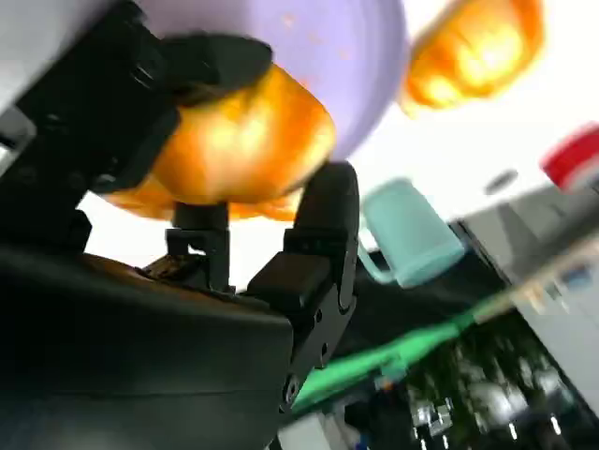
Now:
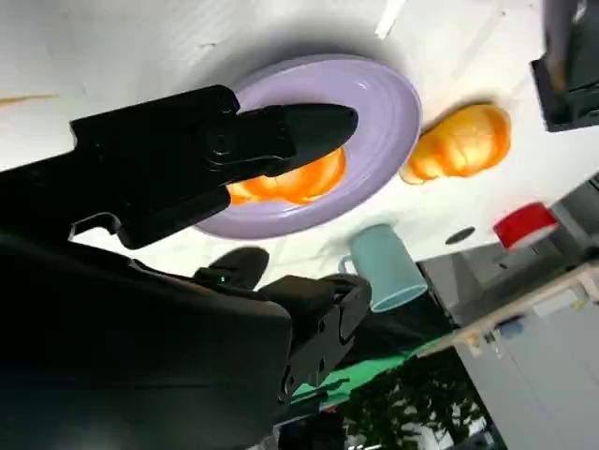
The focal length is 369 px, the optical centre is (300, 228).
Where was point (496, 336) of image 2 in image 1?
[562, 291]
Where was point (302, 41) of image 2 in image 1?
out of view
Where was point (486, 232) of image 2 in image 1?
[531, 172]
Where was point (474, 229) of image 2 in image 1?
[515, 172]
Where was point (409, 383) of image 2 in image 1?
[472, 350]
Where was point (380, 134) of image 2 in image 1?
[359, 53]
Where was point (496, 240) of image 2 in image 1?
[546, 180]
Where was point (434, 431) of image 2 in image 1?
[505, 393]
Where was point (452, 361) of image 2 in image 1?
[516, 322]
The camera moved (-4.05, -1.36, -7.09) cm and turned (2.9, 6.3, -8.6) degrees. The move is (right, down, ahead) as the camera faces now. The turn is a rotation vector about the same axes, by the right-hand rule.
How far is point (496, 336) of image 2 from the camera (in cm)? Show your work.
Match in image 1: (562, 291)
Lens distortion: small
With the camera's turn undone = (562, 291) rotated by (-2.9, -6.3, 8.6) degrees = (495, 339)
Shift in y = 339 − 336 = 3 px, too small to triangulate
Estimated depth ≈ 221.4 cm
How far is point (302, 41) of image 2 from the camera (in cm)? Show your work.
Match in image 1: out of view, so can't triangulate
Estimated depth ≈ 21.1 cm
